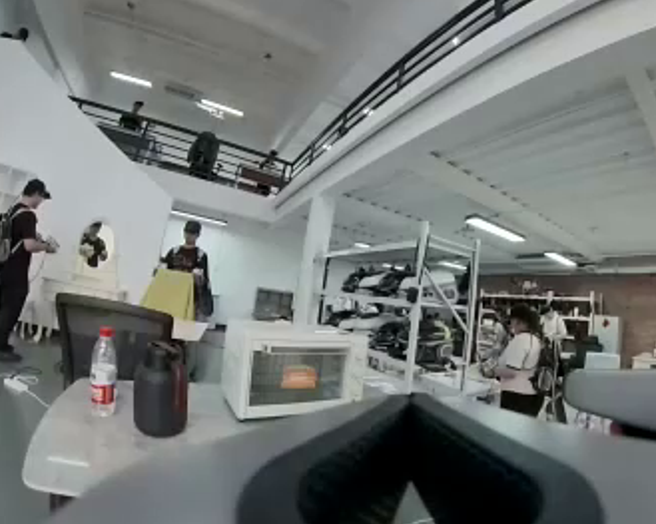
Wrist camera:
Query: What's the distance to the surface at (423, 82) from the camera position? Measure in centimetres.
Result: About 197 centimetres.
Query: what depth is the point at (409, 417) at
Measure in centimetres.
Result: About 10 centimetres.
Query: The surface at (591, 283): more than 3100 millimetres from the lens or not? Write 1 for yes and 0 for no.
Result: 1
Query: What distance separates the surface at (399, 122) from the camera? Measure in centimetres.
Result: About 238 centimetres.
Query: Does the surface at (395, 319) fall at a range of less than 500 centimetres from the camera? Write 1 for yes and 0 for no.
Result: 1
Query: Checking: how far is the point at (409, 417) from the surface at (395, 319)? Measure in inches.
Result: About 100 inches.
